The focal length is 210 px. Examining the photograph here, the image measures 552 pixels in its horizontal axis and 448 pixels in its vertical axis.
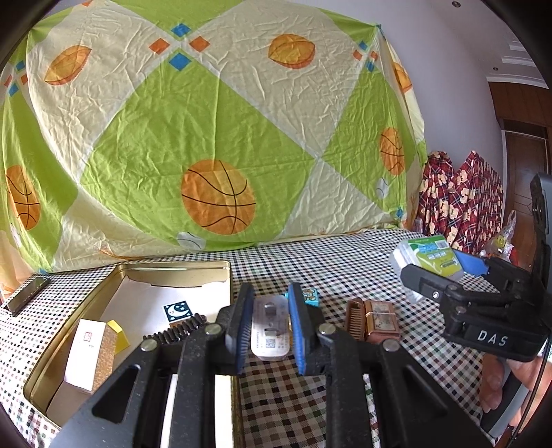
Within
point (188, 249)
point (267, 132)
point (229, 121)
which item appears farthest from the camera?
point (188, 249)

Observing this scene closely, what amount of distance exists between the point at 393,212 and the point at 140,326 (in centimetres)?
71.8

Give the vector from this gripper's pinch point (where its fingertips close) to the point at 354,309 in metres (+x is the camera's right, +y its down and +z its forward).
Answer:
(0.112, 0.062, 0.119)

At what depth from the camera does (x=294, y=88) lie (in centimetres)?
40.2

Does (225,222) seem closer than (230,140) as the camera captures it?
No

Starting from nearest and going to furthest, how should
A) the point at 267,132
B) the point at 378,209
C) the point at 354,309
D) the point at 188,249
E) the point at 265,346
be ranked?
1. the point at 265,346
2. the point at 354,309
3. the point at 267,132
4. the point at 188,249
5. the point at 378,209

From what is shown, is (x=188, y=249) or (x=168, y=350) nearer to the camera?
(x=168, y=350)

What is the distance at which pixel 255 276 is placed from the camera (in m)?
0.37

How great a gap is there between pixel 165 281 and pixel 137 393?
0.30 m

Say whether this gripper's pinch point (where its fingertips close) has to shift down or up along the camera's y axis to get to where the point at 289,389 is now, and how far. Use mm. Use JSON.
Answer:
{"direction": "down", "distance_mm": 106}

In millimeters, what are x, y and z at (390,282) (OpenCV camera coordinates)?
(215, 85, 327)

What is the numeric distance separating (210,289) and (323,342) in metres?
0.27

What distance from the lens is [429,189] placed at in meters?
0.65

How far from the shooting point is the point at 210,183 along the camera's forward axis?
1.307 feet

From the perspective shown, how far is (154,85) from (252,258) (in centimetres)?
42.1

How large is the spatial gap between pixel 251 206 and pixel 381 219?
0.42m

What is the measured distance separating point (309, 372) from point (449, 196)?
0.94 meters

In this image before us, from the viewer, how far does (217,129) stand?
0.37 m

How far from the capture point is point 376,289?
310mm

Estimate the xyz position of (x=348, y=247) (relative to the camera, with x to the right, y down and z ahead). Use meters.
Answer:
(0.190, 0.029, 0.483)

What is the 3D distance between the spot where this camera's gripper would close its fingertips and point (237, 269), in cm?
27.3

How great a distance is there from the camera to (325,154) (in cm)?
47.5

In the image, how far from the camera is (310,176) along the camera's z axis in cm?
47.5

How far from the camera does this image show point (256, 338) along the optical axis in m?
0.10

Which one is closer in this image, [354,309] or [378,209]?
[354,309]

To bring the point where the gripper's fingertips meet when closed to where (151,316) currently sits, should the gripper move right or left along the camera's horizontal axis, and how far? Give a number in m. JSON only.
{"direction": "left", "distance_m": 0.160}

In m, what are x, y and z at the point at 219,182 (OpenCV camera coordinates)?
(-0.101, -0.106, 0.404)
